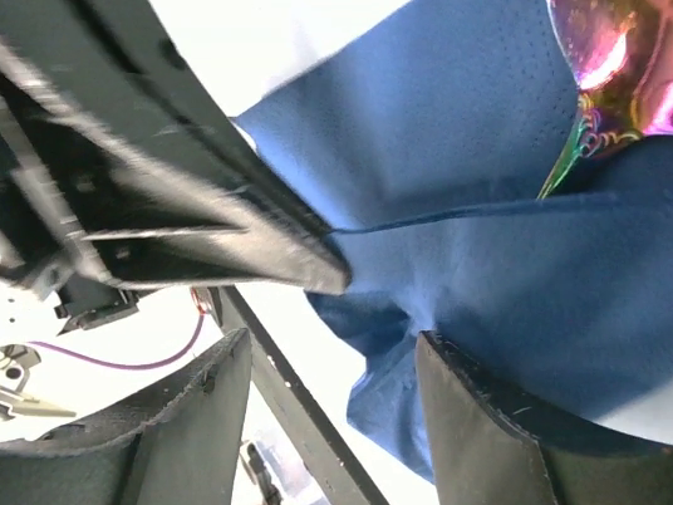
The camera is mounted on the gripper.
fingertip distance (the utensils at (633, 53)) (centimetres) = 10.3
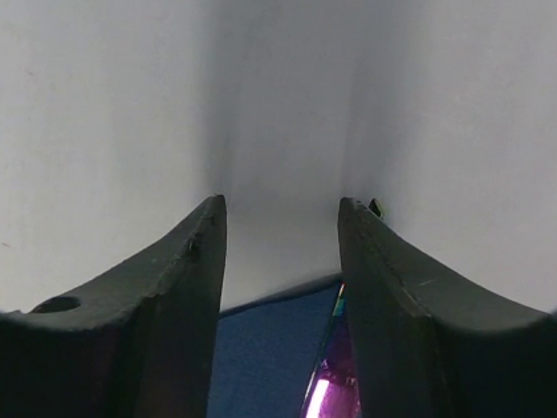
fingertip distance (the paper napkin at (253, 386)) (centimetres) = 7.2
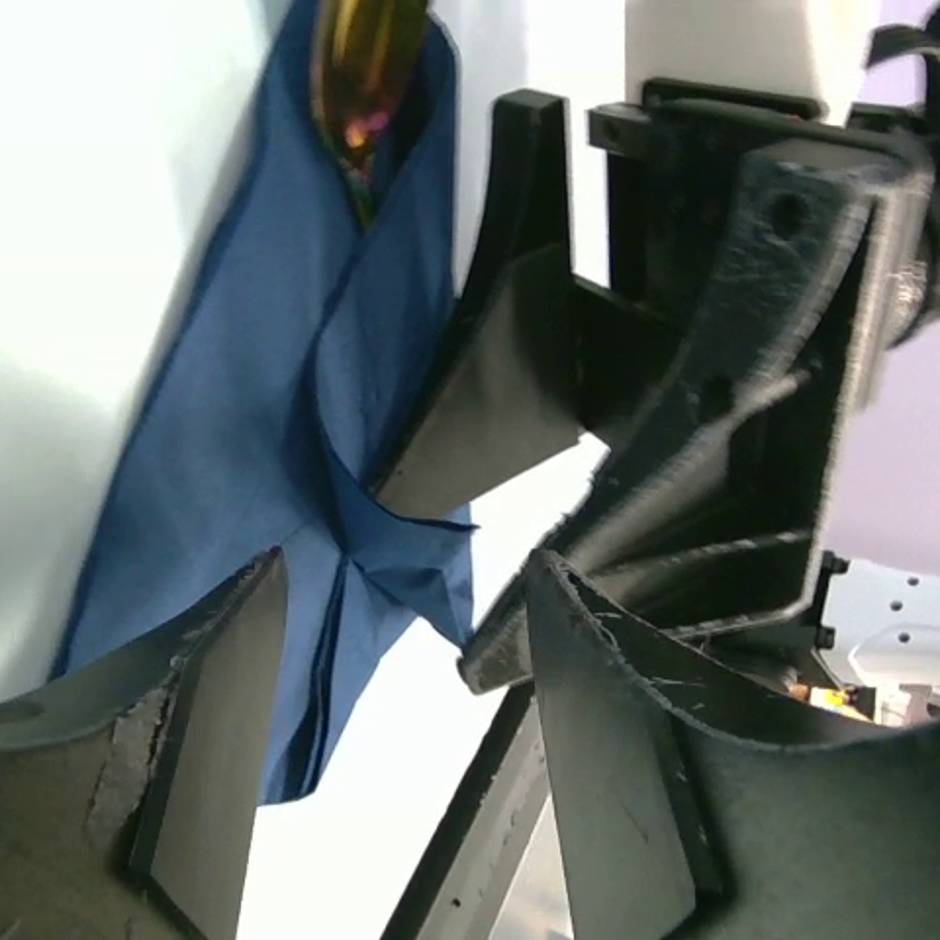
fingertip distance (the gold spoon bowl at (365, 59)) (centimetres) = 11.1
